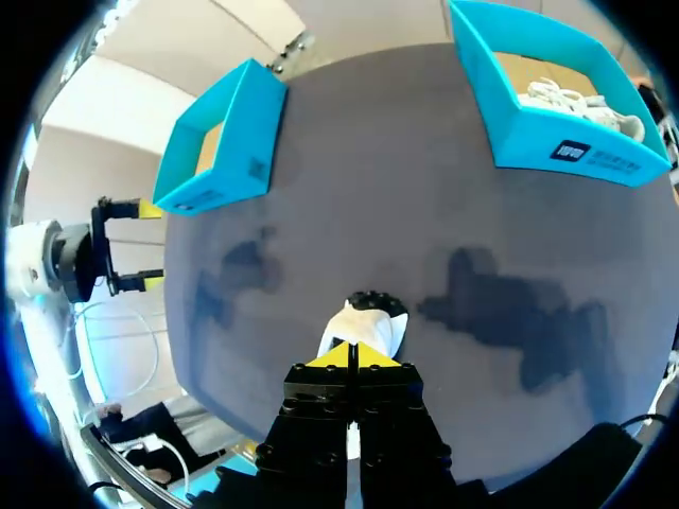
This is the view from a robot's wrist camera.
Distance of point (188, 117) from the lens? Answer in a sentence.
Seen from the camera, point (188, 117) lies at a depth of 16.7 inches.
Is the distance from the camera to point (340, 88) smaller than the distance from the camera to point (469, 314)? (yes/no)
no
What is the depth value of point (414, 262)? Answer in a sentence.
From the viewpoint of this photo, point (414, 262) is 12.0 inches away.
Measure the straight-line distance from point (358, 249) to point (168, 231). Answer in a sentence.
The real-world distance between point (358, 249) and point (168, 231) is approximately 29.7 inches.
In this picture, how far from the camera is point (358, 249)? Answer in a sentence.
From the lens, point (358, 249) is about 13.2 inches away.
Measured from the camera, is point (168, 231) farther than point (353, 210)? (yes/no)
yes
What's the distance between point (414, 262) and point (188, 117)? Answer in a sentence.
The straight-line distance between point (414, 262) and point (188, 117) is 29.0 inches.
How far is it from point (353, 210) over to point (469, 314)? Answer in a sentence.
Between point (353, 210) and point (469, 314), the distance is 9.1 inches.
